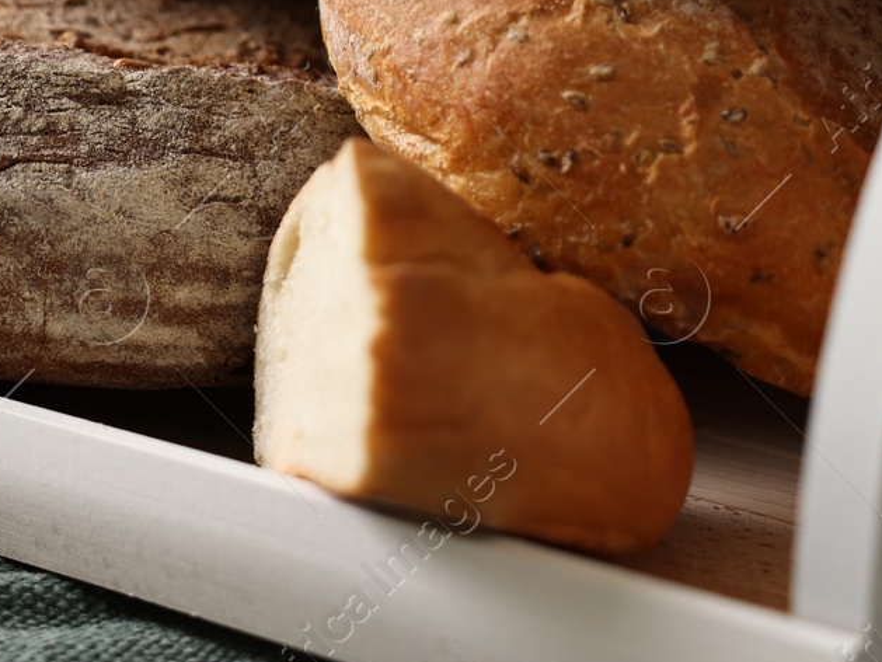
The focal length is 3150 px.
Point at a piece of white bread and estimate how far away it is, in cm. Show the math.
Location: (457, 369)
Edge pixels: (274, 248), (677, 514)
Apparent size = sqrt((677 - 274)^2 + (514 - 248)^2) = 483 px
Real size: about 10.5 cm
Distance from the camera = focal length * real size / apparent size = 3150 * 10.5 / 483 = 68.5 cm
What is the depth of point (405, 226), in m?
0.68
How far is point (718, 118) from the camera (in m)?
0.73
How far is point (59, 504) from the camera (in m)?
0.73
